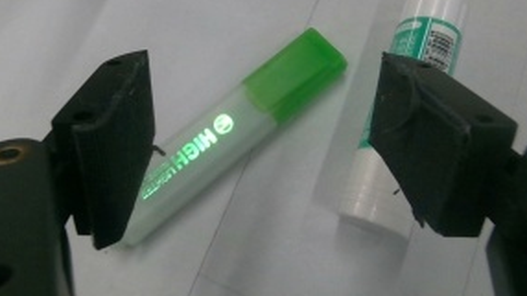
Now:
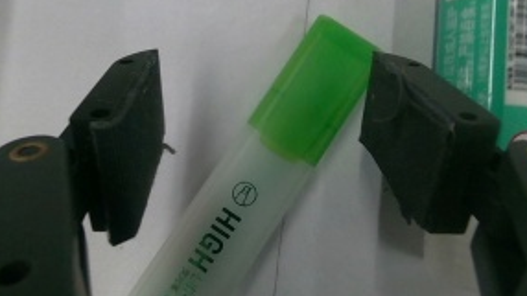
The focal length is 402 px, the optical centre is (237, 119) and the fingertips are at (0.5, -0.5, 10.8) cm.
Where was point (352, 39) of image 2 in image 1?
[327, 45]
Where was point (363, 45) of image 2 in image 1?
[332, 50]
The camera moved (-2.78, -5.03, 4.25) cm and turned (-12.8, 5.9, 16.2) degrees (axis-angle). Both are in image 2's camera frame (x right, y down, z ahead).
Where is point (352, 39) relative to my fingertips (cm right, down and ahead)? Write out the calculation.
In image 1: (327, 45)
Lens distortion: small
With the camera's turn undone = (327, 45) rotated by (12.8, -5.9, -16.2) degrees = (251, -69)
Disparity in y = -69 - 39 = -108 px
Pixels from centre = -69 - 119 = -188 px
Depth = (focal length × move down - pixels from centre × move ahead) / disparity = (402 × (-5.03) - (-188) × 4.25) / (-108) = (-2022.06 - (-799)) / (-108) = -1223.06 / (-108) = 11.3 cm
Right of the camera = (x - centre x) × depth / focal length = (352 - 237) × 11.3 / 402 = 3.2 cm
Down from the camera = (y - centre y) × depth / focal length = (39 - 119) × 11.3 / 402 = -2.2 cm
Offset = (right, down, depth) - fingertips = (3.2, -2.2, 11.3) - (0.5, -0.5, 10.8) = (2.7, -1.7, 0.5) cm
Would closing now pinch that exact spot? maybe
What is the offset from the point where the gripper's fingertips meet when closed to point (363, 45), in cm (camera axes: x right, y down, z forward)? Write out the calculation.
In image 1: (332, 50)
Lens distortion: small
With the camera's turn undone = (332, 50) rotated by (12.8, -5.9, -16.2) degrees = (258, -65)
Disparity in y = -65 - 45 = -110 px
Pixels from centre = -65 - 119 = -184 px
Depth = (focal length × move down - pixels from centre × move ahead) / disparity = (402 × (-5.03) - (-184) × 4.25) / (-110) = (-2022.06 - (-782)) / (-110) = -1240.06 / (-110) = 11.3 cm
Right of the camera = (x - centre x) × depth / focal length = (363 - 237) × 11.3 / 402 = 3.5 cm
Down from the camera = (y - centre y) × depth / focal length = (45 - 119) × 11.3 / 402 = -2.1 cm
Offset = (right, down, depth) - fingertips = (3.5, -2.1, 11.3) - (0.5, -0.5, 10.8) = (3.0, -1.6, 0.5) cm
Would closing now pinch that exact spot? maybe
